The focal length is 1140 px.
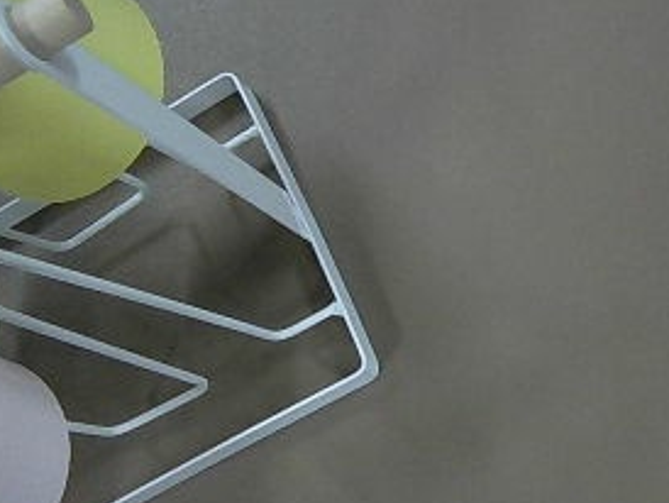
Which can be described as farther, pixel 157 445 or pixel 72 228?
pixel 72 228

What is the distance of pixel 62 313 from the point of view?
457 mm

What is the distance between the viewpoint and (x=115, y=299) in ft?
1.479

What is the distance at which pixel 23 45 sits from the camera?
27.3 cm

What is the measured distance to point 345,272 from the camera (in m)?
0.422

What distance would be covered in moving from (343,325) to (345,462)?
49mm

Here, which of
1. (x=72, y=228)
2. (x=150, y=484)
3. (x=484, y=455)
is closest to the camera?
(x=484, y=455)

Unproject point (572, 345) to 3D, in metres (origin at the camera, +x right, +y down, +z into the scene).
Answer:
(0.082, 0.032, 0.385)

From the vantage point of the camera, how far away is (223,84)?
44.6 centimetres

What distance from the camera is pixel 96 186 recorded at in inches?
14.78

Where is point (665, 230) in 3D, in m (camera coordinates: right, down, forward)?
(0.114, -0.008, 0.383)

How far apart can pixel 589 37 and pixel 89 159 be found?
0.180 meters

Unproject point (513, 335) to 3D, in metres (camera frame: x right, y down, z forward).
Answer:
(0.063, 0.029, 0.394)

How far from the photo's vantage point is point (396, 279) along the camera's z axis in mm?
414

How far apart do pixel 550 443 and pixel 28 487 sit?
166 mm

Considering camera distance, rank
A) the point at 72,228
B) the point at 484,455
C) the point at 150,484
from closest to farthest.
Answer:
the point at 484,455, the point at 150,484, the point at 72,228

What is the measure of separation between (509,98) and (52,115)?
164mm

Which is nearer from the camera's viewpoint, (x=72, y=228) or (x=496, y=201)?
(x=496, y=201)

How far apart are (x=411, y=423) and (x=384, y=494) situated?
26mm

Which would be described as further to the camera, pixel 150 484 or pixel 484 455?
pixel 150 484

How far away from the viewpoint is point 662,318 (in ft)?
1.235

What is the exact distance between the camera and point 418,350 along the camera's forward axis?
405 millimetres

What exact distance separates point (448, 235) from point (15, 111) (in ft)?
0.511
